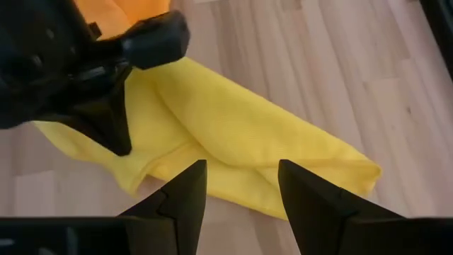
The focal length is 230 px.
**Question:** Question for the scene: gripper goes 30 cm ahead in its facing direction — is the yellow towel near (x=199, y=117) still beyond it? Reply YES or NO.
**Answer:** NO

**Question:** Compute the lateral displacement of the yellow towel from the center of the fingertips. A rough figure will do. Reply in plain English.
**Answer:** My estimate is 4 cm to the left.

